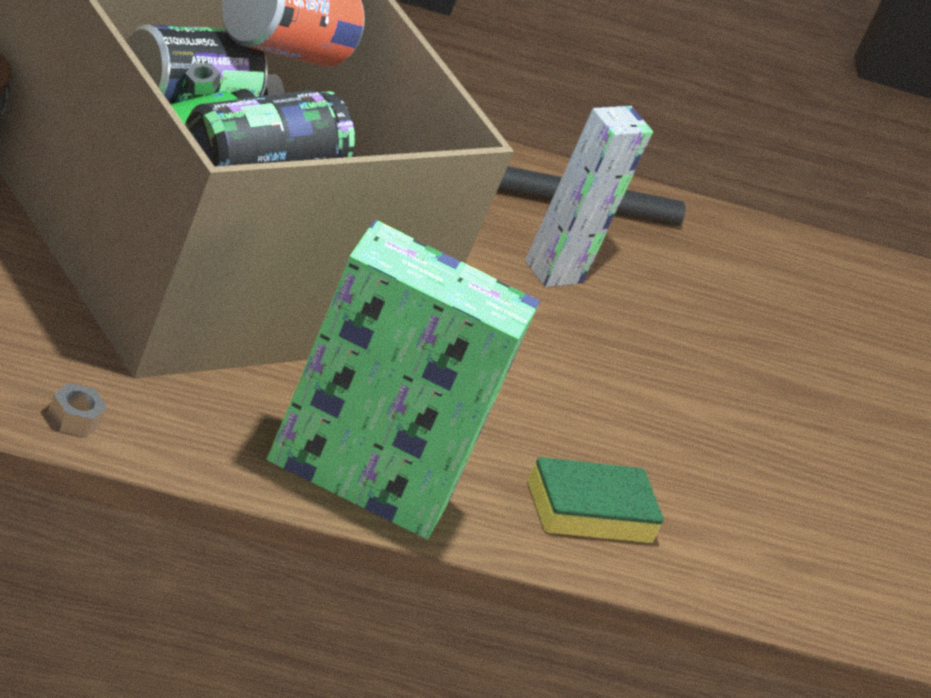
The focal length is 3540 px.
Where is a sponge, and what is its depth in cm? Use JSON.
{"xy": [595, 500], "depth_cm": 297.0}
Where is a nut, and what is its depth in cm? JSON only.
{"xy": [76, 410], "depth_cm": 284.3}
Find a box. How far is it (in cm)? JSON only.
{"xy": [401, 378], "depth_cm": 282.6}
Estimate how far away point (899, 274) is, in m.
3.46
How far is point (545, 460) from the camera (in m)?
2.99
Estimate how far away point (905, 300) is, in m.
3.43
